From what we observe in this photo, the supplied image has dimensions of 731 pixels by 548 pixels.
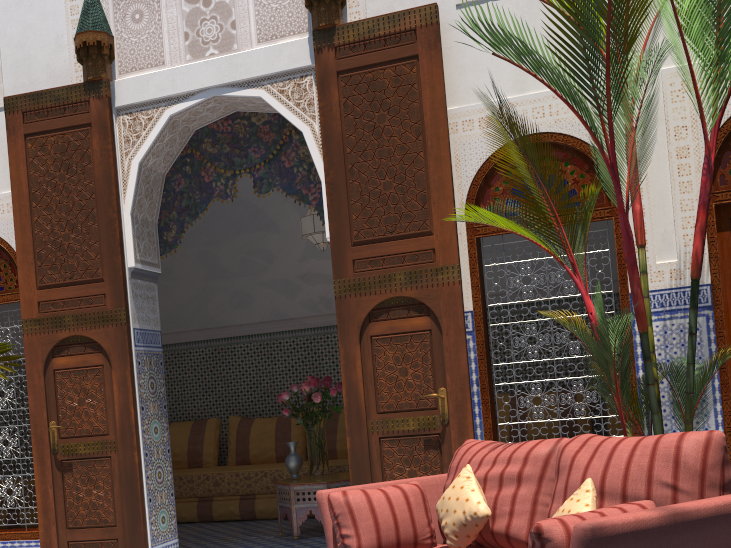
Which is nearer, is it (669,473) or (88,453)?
(669,473)

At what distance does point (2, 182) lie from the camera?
464 cm

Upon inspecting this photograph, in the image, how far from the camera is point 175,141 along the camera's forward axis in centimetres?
455

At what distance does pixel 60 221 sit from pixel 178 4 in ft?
3.94

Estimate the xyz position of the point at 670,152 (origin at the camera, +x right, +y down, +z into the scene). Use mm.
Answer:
(1234, -483, 3700)

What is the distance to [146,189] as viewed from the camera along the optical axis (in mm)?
4498

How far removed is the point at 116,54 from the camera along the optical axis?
4506mm

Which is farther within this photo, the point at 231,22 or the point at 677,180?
the point at 231,22

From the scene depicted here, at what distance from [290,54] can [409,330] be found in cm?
141

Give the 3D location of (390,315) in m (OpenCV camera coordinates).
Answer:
(0.11, 0.19, 3.90)

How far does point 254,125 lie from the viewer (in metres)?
4.55

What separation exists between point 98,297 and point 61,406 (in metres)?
0.58

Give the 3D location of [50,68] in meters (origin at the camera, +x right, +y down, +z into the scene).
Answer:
(-1.62, -1.04, 4.62)

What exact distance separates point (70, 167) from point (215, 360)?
258 cm

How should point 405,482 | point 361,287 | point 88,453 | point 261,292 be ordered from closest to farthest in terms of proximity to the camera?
point 405,482, point 361,287, point 88,453, point 261,292

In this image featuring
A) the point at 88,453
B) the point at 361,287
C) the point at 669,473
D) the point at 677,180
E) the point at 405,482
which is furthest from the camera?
the point at 88,453

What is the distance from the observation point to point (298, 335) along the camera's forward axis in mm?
6527

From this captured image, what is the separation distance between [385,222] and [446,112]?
21.0 inches

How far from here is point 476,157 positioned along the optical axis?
392 centimetres

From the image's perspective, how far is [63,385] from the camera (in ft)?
14.1

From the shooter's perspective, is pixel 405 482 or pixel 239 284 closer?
pixel 405 482

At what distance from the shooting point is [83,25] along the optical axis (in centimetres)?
445

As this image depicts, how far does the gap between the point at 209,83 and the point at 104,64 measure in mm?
569
